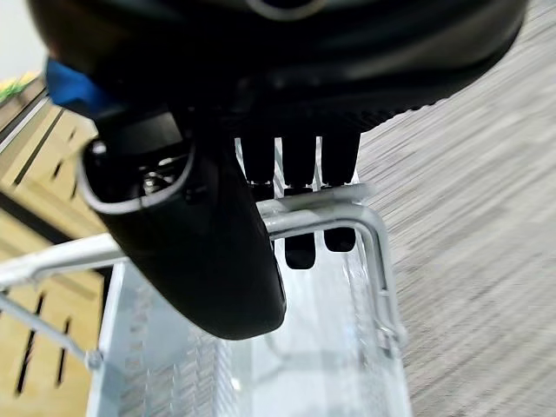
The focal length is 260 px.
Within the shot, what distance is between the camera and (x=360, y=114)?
6.2 centimetres

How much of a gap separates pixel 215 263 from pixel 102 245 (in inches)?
3.37

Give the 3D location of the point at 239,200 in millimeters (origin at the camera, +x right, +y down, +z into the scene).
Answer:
(-10, -5, 71)

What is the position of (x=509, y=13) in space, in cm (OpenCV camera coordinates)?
(4.3, -3.8, 4.7)

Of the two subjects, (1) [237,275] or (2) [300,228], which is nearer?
(1) [237,275]

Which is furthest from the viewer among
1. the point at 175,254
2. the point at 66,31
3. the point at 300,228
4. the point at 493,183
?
the point at 493,183

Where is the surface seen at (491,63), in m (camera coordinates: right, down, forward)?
(0.047, -0.034, 0.057)

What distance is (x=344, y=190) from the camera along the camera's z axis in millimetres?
110

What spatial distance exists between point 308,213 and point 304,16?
0.070m

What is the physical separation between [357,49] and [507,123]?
118.7cm

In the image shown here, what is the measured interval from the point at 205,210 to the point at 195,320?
0.152 ft

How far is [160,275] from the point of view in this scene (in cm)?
7.1

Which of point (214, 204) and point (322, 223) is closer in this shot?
point (214, 204)

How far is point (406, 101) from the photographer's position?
0.187 ft

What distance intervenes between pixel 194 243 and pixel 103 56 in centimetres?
4.1

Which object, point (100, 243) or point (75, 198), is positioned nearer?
point (100, 243)

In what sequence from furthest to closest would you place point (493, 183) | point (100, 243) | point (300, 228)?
point (493, 183) > point (100, 243) > point (300, 228)

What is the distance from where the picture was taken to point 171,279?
2.83 inches

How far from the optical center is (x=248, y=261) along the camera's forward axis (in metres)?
0.079

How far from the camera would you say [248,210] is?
0.074 meters

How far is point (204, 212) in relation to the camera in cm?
6.2

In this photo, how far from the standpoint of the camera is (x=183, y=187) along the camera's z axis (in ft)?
0.187
